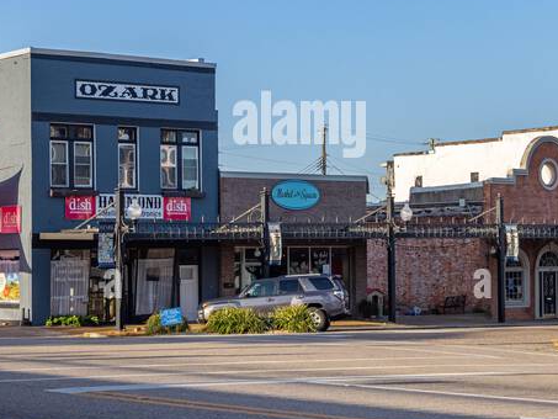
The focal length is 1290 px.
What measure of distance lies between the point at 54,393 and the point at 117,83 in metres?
26.8

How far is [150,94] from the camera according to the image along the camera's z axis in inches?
1718

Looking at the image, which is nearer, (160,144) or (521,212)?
(160,144)

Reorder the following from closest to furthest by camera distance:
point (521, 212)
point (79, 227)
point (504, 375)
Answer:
point (504, 375), point (79, 227), point (521, 212)

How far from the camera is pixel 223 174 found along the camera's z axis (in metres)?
44.8

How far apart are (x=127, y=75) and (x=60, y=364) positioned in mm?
21349

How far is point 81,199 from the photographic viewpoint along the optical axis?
41.9 meters

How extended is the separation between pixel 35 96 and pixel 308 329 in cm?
1226

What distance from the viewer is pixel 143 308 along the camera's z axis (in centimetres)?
4284

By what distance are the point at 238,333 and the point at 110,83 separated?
37.5 ft

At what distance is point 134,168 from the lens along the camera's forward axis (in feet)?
142

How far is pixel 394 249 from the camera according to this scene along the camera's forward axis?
4486cm

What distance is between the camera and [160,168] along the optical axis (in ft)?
144

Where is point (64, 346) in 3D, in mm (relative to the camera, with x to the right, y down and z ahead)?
(-4901, 3139, 29685)

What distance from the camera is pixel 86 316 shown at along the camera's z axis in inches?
1645

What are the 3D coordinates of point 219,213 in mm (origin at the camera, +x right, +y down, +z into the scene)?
(-2045, 146, 44770)

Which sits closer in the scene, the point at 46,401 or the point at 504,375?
the point at 46,401

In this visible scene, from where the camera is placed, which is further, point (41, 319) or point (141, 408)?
point (41, 319)

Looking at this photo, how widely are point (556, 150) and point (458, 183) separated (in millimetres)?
8605

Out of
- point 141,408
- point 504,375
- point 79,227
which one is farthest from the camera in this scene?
point 79,227

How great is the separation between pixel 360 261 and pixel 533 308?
8376mm

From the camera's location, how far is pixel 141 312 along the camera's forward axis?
42.8 meters

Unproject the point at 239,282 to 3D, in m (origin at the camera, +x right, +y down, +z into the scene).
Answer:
(-1.35, 2.51, 44.37)
